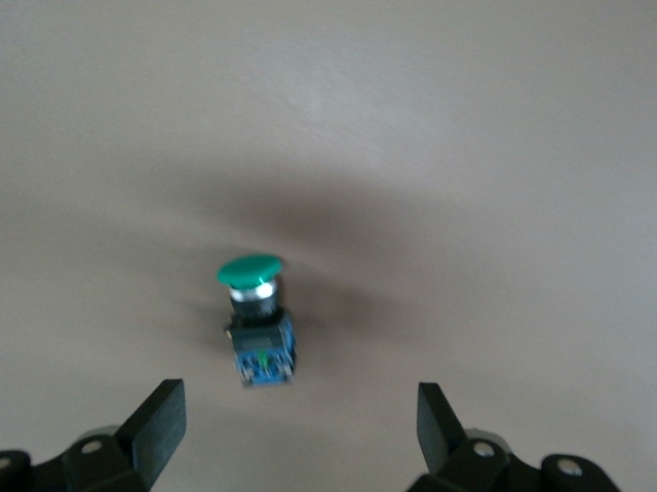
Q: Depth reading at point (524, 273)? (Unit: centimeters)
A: approx. 26 centimetres
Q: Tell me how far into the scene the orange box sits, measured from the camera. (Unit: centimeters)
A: orange box not visible
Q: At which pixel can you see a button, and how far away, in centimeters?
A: (258, 323), 24 centimetres
